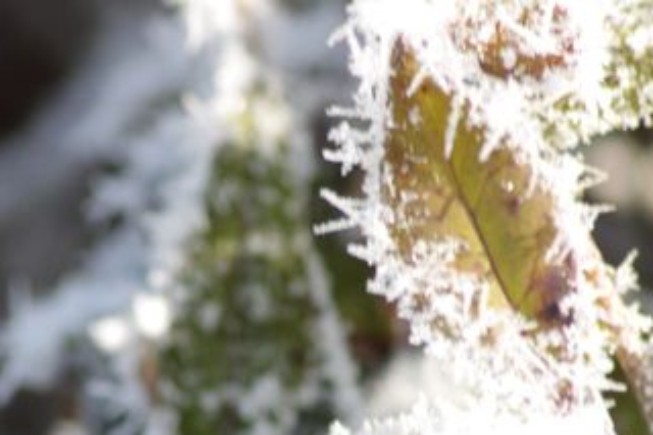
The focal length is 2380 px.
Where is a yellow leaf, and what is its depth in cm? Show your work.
Location: (468, 197)
Opposite edges: (392, 56), (560, 323)
Apparent size = √((560 - 392)² + (323 - 56)²) = 315 px
Real size ≈ 2.5 cm
Distance = focal length · real size / apparent size = 2380 · 2.5 / 315 = 18.9 cm
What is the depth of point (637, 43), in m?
0.189
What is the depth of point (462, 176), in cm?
18.9
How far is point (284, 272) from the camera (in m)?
0.266
